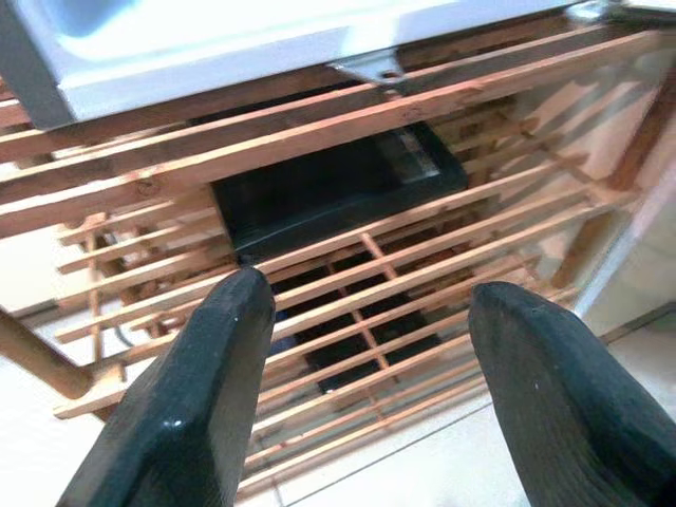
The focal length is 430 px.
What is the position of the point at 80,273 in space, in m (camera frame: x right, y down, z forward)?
(-0.296, 0.023, 0.484)

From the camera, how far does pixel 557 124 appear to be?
494mm

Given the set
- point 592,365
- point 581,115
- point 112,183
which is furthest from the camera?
point 581,115

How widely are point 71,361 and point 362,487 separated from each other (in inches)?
21.41

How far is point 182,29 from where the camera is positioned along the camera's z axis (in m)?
0.256

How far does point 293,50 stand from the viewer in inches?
10.29

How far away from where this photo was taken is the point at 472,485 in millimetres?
711

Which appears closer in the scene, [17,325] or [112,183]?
[112,183]

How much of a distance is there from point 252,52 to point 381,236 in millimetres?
240

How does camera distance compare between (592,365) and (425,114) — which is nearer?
(592,365)

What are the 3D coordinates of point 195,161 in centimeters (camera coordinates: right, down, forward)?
(-7.7, -4.9, 22.7)

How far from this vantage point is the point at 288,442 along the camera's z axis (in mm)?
723

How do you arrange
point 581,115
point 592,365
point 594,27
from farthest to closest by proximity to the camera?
point 581,115 > point 594,27 > point 592,365

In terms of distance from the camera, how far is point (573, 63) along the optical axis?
0.275m

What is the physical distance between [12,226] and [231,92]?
0.473ft

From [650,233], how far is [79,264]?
67.2cm

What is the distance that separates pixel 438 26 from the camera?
0.290m

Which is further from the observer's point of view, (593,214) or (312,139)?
(593,214)

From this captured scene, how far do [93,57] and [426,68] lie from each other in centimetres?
21.0

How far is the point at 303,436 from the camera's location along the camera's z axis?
2.407 feet

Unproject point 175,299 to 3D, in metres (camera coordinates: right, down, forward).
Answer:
(-0.150, 0.042, 0.387)

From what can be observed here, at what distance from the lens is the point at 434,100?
248 mm

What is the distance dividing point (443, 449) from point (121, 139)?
0.708 m
